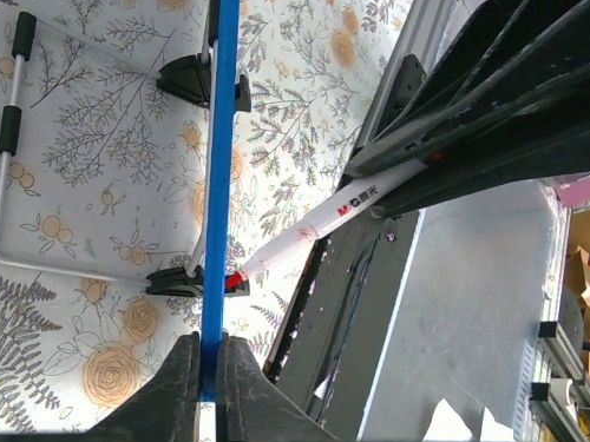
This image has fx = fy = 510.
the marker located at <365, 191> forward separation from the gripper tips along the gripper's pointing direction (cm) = 5.0
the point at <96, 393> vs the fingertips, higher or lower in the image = lower
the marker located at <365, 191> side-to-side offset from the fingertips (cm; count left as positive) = -4.9
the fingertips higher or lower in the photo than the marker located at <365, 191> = lower
